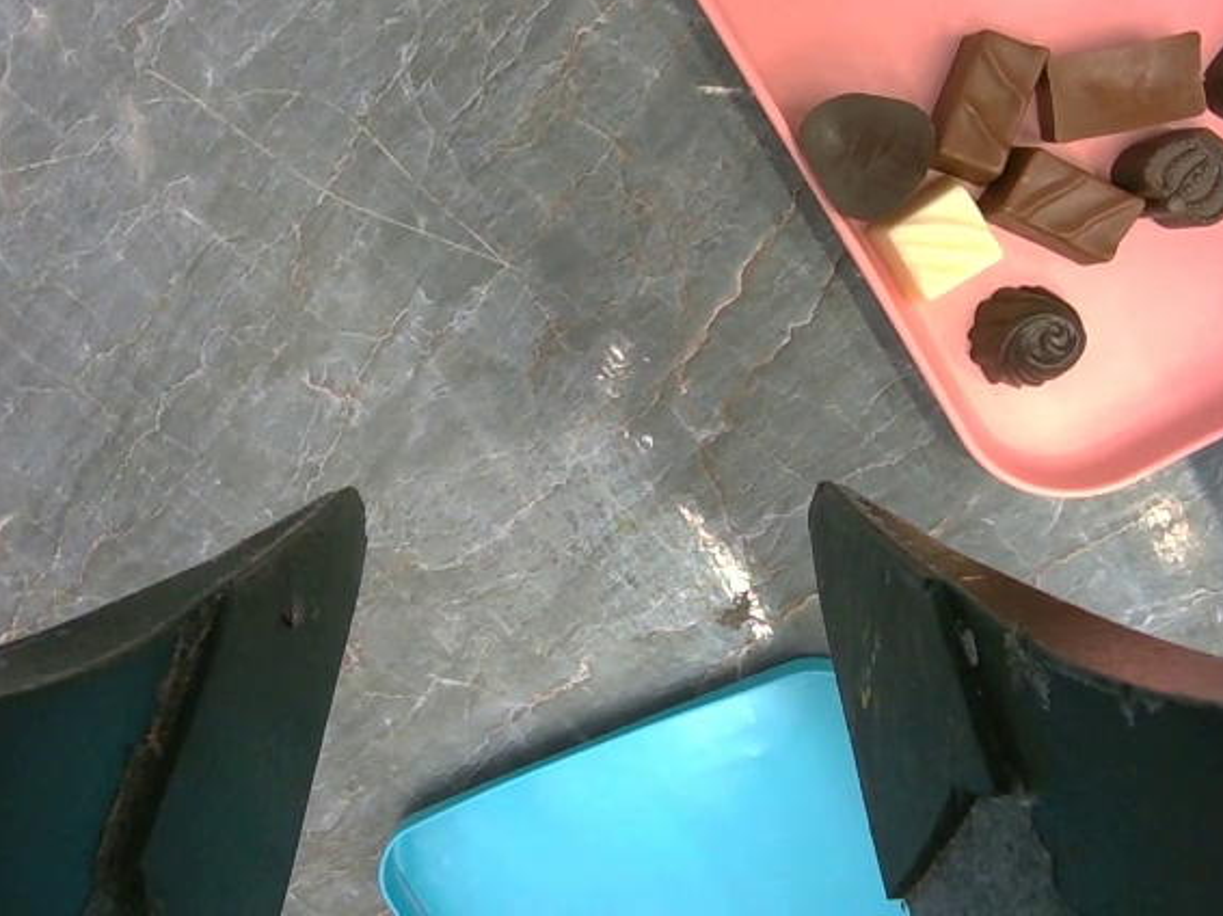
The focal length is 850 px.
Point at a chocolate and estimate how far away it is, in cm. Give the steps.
Location: (1137, 85)
Opposite edges: (1115, 49), (1128, 128)
Size in pixels = sqrt((1128 - 1115)**2 + (128 - 49)**2) = 80 px
True size ~ 2.0 cm
Distance = focal length * true size / size in pixels = 850 * 2.0 / 80 = 21.2 cm
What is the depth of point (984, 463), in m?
0.24
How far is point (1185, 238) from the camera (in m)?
0.23
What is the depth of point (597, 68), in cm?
24.2
